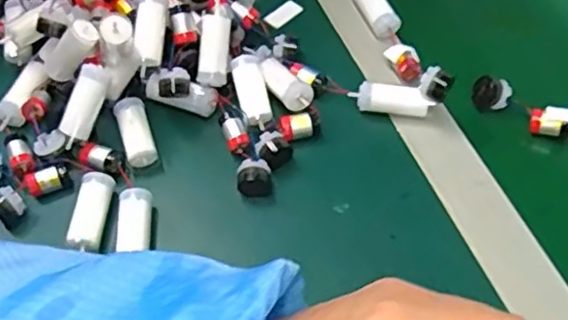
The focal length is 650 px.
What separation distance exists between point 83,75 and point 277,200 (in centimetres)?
15.1

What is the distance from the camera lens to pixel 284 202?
1.403 feet

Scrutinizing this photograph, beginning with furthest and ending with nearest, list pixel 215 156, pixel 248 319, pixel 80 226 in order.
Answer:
pixel 215 156, pixel 80 226, pixel 248 319

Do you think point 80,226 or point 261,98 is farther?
point 261,98

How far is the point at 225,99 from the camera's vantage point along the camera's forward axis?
0.46 metres

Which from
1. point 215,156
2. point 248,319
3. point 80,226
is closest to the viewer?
point 248,319

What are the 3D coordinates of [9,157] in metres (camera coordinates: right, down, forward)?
(-0.182, -0.002, 0.430)

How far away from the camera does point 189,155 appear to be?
17.80 inches

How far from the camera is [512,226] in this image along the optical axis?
0.42 meters

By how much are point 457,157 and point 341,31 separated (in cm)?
13.8

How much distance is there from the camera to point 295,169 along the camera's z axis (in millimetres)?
439

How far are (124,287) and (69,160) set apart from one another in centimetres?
16.4

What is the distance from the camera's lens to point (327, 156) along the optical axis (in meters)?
0.45

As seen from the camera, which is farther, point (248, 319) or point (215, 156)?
point (215, 156)

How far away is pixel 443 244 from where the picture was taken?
0.42 meters

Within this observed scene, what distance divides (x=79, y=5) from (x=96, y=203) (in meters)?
0.15

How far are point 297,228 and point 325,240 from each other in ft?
0.06

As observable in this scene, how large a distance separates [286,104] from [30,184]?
177 mm

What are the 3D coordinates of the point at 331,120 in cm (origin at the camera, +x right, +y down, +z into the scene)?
(3.3, -2.8, 45.9)

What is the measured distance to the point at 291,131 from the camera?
0.44 m

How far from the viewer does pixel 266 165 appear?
42.6 cm

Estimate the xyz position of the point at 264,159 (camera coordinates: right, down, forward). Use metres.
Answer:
(-0.013, -0.001, 0.429)
